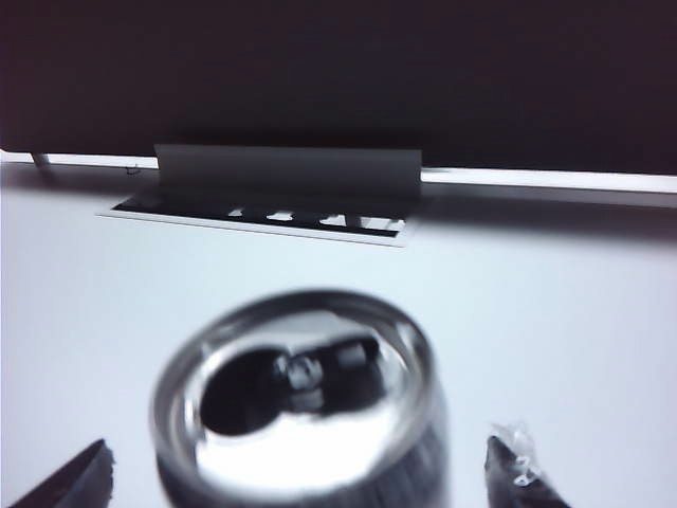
The distance from the surface at (185, 113) to the surface at (162, 313) is 13.4 in.
The depth of the surface at (162, 313) is 14.8 in.
From the viewpoint of this photo, the surface at (31, 247) is 20.3 in away.
In camera coordinates, the surface at (398, 201) has a depth of 20.3 in.
The depth at the surface at (352, 159) is 20.5 in.
The z-distance from the camera to the surface at (131, 125) is 26.4 in.
The distance between the lens and the surface at (185, 113) is 24.5 in.
As the crow flies, the surface at (352, 159) to the surface at (398, 201) is 2.7 in.
